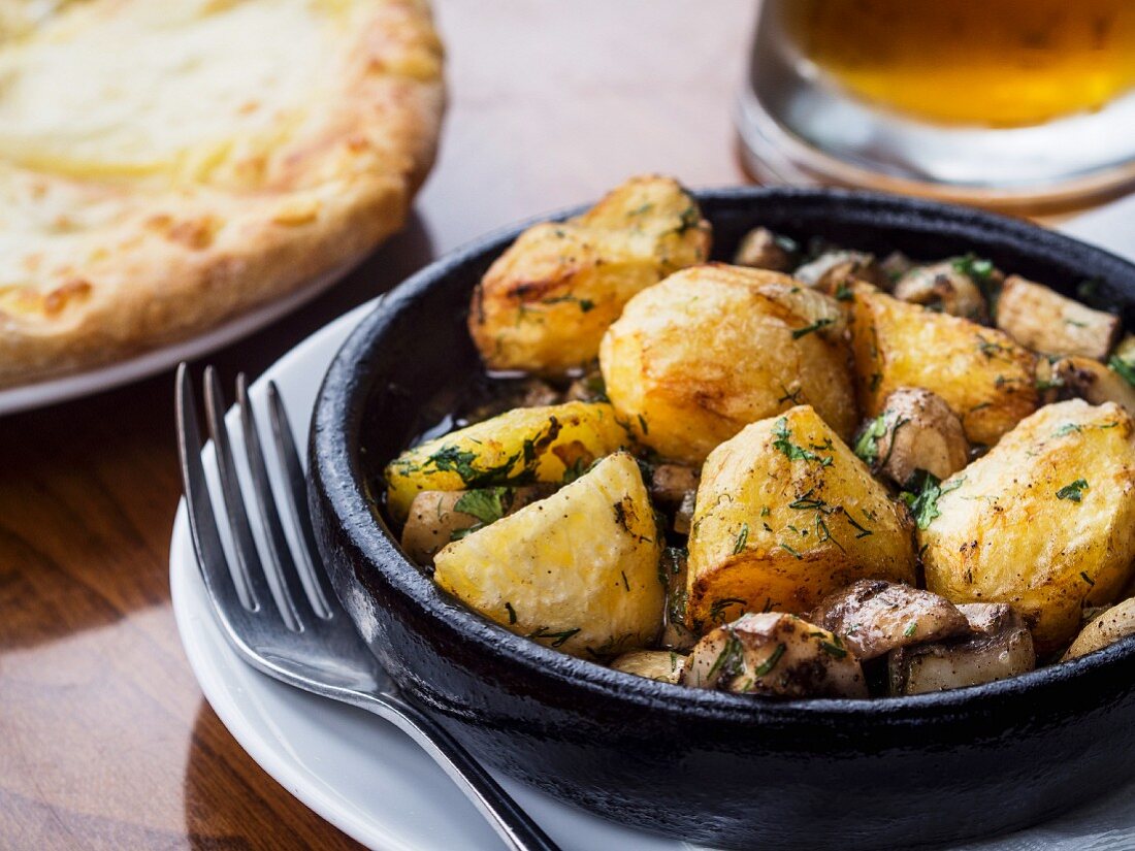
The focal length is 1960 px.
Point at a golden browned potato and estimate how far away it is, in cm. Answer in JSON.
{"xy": [724, 358], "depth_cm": 34.4}
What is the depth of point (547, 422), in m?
0.342
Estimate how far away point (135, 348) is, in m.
0.441
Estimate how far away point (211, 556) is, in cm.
36.1
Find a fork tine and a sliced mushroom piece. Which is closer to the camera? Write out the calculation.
Fork tine: pixel (270, 518), depth ≈ 37.3 cm
Sliced mushroom piece: pixel (774, 659), depth ≈ 28.9 cm
Comparison: 28.9 < 37.3
Closer: sliced mushroom piece
